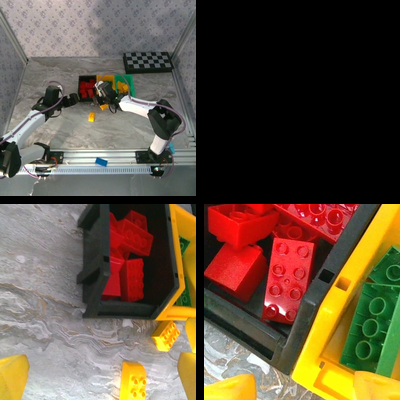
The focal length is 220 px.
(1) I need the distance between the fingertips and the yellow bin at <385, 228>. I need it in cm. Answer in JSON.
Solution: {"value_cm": 9.3}
